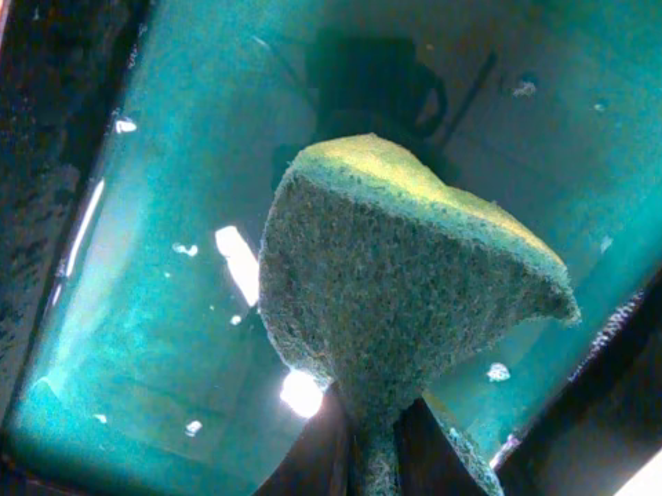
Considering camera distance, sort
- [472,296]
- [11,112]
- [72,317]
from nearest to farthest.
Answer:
[472,296] → [11,112] → [72,317]

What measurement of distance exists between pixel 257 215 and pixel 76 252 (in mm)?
60

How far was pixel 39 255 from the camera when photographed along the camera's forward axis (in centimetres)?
13.8

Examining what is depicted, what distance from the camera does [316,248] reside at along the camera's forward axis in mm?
83

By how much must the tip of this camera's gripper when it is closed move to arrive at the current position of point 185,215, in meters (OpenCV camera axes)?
(-0.053, -0.044, 0.049)

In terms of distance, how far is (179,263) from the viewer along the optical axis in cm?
15.0

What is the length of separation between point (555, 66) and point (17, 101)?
13.2 centimetres

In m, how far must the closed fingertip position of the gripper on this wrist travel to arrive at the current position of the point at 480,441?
0.100

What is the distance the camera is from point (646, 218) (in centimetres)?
13.5

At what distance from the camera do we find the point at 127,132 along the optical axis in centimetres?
13.5

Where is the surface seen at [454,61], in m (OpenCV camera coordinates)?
(0.035, -0.052, 0.122)

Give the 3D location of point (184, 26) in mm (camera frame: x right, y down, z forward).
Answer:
(-39, -60, 124)

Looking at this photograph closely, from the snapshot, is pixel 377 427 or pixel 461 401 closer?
pixel 377 427

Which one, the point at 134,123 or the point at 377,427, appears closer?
the point at 377,427

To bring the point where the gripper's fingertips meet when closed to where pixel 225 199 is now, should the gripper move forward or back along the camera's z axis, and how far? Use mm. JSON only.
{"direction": "forward", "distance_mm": 46}

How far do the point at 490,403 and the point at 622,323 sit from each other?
55 mm

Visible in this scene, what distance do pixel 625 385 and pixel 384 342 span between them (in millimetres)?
112

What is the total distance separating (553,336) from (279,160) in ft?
0.367

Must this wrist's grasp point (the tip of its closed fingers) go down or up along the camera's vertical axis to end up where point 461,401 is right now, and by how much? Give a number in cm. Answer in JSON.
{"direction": "down", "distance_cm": 2.4}

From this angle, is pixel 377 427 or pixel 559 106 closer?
pixel 377 427

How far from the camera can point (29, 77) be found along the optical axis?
0.098 m

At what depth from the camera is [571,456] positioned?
150 millimetres

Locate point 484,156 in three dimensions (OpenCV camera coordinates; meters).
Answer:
(0.046, -0.028, 0.131)

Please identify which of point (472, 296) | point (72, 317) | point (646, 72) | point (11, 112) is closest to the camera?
point (472, 296)

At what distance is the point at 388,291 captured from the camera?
77 mm

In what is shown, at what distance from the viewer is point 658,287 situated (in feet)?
0.463

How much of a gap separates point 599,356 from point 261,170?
0.438 feet
